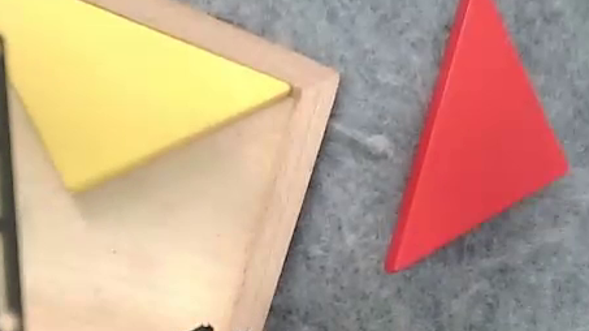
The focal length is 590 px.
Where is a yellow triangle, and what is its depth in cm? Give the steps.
Pixel: (109, 78)
Edge pixels: (58, 171), (119, 18)
Apparent span = √((119 - 58)² + (171 - 18)²) = 165 px
Real span ≈ 4.6 cm
Depth = focal length · real span / apparent span = 590 · 4.6 / 165 = 16.4 cm
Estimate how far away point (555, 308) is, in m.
0.196
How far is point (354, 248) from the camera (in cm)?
18.3
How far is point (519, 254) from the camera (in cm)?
19.4
